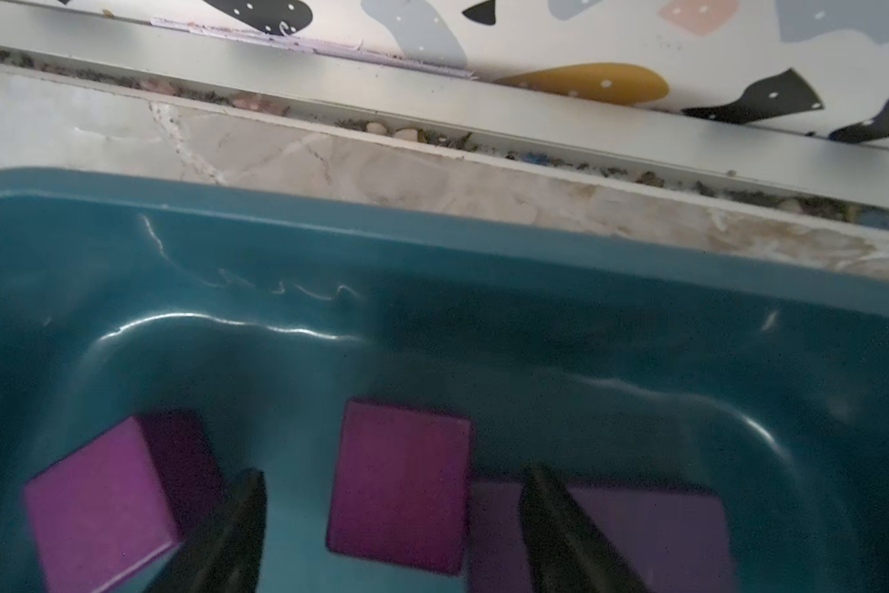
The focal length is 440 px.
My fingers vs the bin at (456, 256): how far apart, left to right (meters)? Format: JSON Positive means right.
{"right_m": 0.010}
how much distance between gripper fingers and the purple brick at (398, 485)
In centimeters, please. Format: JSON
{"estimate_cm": 0.3}
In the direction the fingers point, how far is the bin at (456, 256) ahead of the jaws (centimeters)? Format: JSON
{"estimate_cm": 0.7}
